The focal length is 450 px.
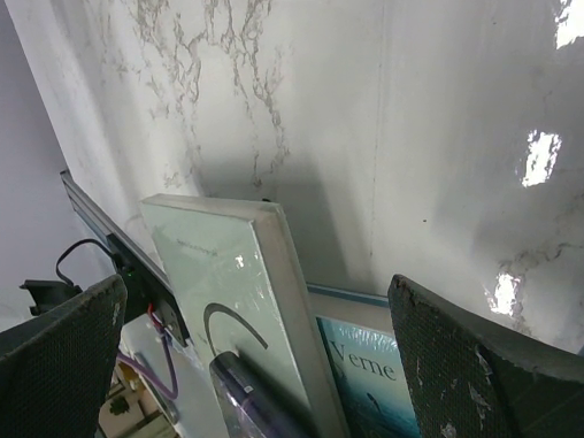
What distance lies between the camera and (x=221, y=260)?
225mm

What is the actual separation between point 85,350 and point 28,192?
2.399 feet

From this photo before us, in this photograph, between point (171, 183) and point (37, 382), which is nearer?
point (37, 382)

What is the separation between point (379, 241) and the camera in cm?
19.6

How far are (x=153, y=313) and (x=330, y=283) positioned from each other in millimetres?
392

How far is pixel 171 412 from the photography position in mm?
845

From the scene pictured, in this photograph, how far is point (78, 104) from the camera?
1.548ft

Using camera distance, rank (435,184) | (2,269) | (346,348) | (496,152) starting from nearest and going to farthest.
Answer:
1. (496,152)
2. (435,184)
3. (346,348)
4. (2,269)

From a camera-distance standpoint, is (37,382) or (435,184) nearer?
(37,382)

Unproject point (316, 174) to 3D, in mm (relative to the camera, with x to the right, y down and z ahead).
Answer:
(11, -21, 209)

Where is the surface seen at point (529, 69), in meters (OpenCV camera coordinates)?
(0.062, -0.039, 0.121)

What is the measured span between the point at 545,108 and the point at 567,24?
0.068ft

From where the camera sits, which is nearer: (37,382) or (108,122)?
(37,382)

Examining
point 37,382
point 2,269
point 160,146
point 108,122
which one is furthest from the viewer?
point 2,269

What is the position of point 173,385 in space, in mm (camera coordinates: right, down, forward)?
(-200, 280, 738)

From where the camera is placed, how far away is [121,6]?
29.0cm

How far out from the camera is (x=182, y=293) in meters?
0.306

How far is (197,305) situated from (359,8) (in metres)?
0.202

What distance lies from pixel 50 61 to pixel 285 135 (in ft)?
1.350

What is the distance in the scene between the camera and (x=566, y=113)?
0.119 metres

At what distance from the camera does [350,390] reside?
0.714 feet

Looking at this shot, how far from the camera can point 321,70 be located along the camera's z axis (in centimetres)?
17.8

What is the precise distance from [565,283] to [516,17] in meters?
0.078
